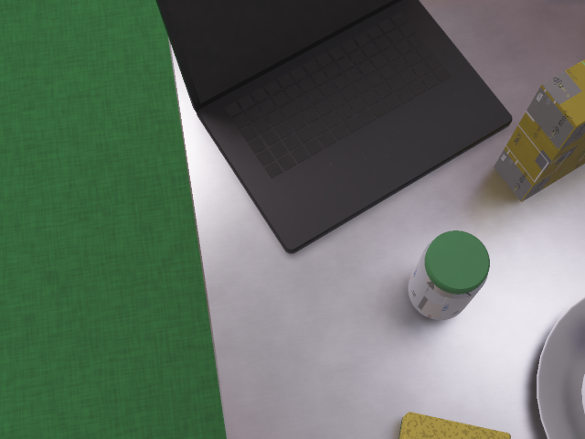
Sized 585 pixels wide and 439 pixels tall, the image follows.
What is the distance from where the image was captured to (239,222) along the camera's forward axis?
3.116 ft

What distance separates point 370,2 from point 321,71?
109mm

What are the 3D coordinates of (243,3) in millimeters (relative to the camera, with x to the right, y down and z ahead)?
(-55, -242, 900)

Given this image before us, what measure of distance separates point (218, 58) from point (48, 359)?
3.175ft

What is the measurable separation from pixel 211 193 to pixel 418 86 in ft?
0.946

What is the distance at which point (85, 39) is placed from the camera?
1940mm

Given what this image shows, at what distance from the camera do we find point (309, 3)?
957mm

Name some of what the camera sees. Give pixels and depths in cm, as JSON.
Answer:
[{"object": "laptop", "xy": [327, 101], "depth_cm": 99.3}]

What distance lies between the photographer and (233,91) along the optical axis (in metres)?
0.997

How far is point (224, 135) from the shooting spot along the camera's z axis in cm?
97.6

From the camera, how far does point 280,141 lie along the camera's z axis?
3.195ft

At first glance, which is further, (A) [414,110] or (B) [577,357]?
(A) [414,110]

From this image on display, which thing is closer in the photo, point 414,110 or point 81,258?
point 414,110

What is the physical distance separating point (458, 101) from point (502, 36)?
0.123 m

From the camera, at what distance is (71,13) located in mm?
1966

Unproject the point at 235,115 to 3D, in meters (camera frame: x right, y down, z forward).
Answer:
(-0.070, -0.127, 0.986)

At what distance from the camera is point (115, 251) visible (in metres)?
1.753

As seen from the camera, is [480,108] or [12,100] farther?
[12,100]
